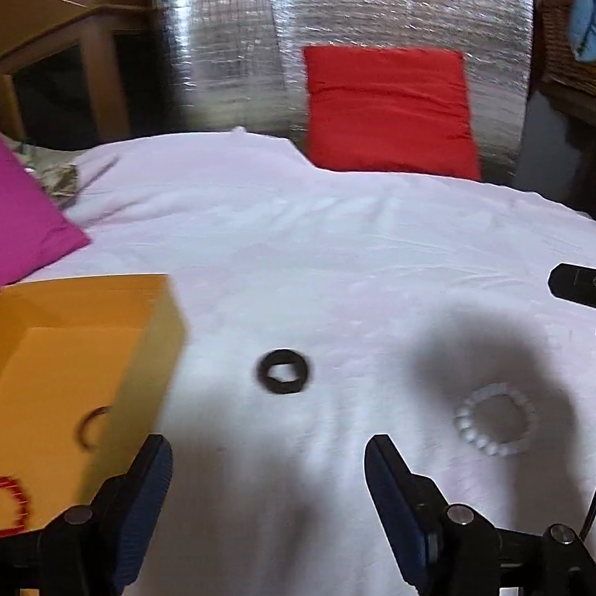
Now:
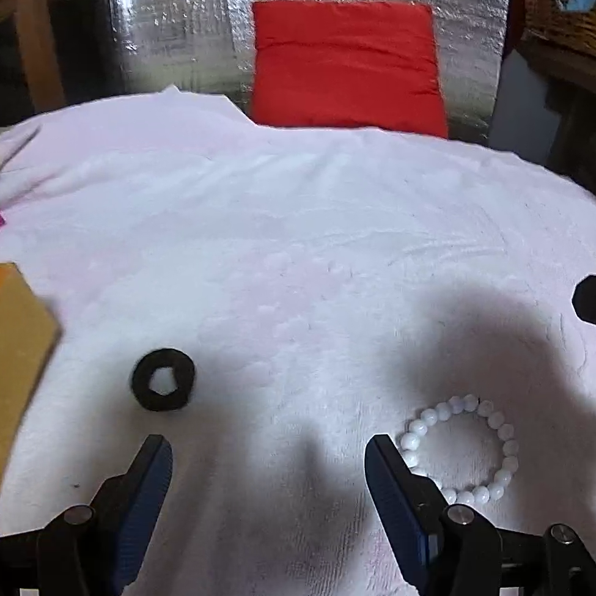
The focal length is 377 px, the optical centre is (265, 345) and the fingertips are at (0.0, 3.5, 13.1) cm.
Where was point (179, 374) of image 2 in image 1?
[297, 369]
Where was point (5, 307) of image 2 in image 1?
[164, 310]
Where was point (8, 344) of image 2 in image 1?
[163, 341]
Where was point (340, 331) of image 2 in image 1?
[411, 339]
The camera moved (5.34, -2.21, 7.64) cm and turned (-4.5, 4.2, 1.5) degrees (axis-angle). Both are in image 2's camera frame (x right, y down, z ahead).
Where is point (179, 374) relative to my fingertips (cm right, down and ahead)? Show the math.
Match in image 1: (297, 369)
Lens distortion: small
With the camera's turn undone = (297, 369) rotated by (4.5, -4.2, -1.5) degrees = (269, 339)
Disparity in x = 269 − 179 = 90 px
Pixels from centre = 269 − 265 = 4 px
Depth = (focal length × move right − pixels from centre × move ahead) / disparity = (377 × 5.34 − 4 × 7.64) / 90 = (2013.18 − 30.56) / 90 = 1982.62 / 90 = 22.0 cm
Right of the camera = (x − centre x) × depth / focal length = (179 − 265) × 22.0 / 377 = -5.0 cm
Down from the camera = (y − centre y) × depth / focal length = (374 − 345) × 22.0 / 377 = 1.7 cm
From the fingertips = (right, down, depth) − fingertips = (-5.0, 1.7, 22.0) − (0.0, 3.5, 13.1) = (-5.0, -1.8, 8.9) cm
Between the fingers? no
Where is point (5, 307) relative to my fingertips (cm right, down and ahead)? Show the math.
Match in image 1: (164, 310)
Lens distortion: too large to triangulate
Estimated depth ≈ 17.7 cm
Right of the camera ≈ -14.8 cm
Down from the camera ≈ -2.1 cm
From the fingertips = (right, down, depth) − fingertips = (-14.8, -2.1, 17.7) − (0.0, 3.5, 13.1) = (-14.8, -5.6, 4.6) cm
Between the fingers? no
